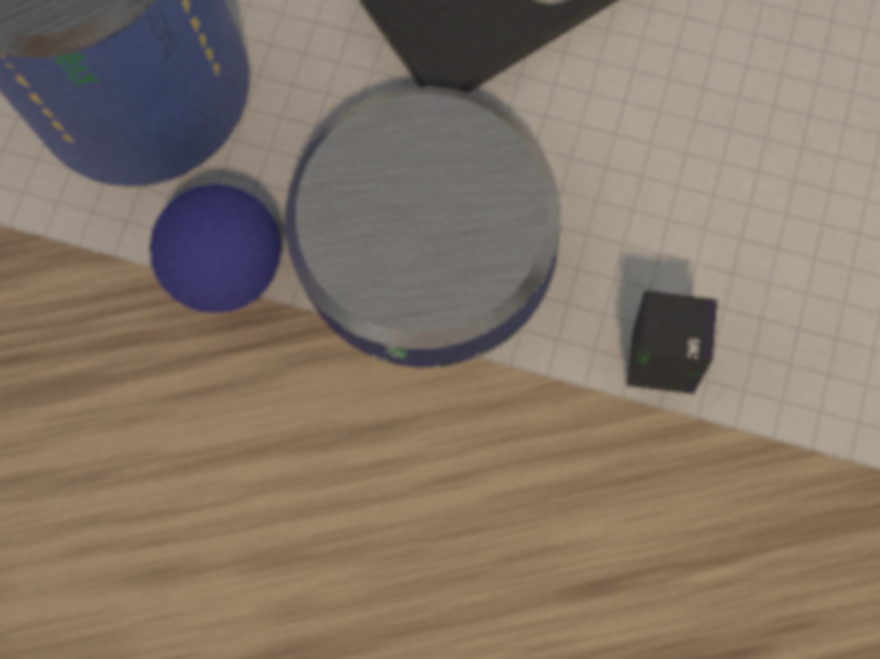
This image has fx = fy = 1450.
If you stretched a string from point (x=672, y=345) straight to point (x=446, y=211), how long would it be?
3.2 inches
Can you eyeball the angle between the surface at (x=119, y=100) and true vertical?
0 degrees
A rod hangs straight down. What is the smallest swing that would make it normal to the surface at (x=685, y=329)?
0 degrees
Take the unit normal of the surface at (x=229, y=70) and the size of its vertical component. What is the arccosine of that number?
90 degrees
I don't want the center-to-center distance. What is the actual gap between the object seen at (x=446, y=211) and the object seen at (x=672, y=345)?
1.2 inches
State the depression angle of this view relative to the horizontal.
75 degrees
